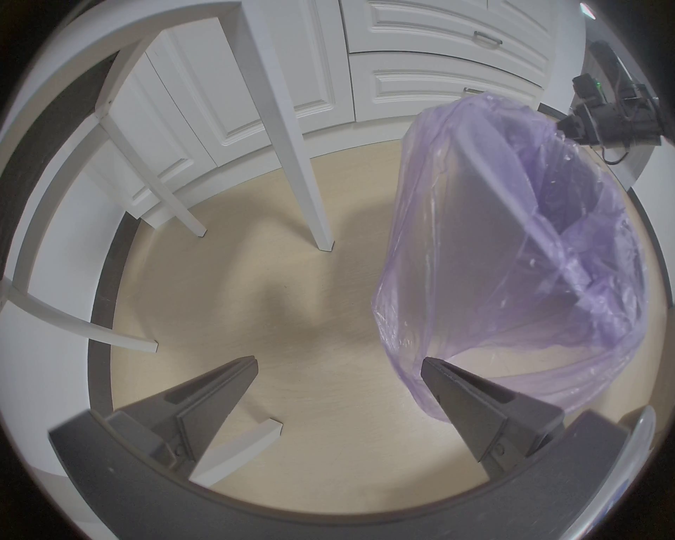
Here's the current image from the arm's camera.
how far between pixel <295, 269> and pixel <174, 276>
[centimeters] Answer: 37.1 centimetres
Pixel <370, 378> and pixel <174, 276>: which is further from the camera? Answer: pixel <174, 276>
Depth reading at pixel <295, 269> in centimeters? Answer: 34.4 centimetres
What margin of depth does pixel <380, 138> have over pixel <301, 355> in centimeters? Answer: 19.7 centimetres
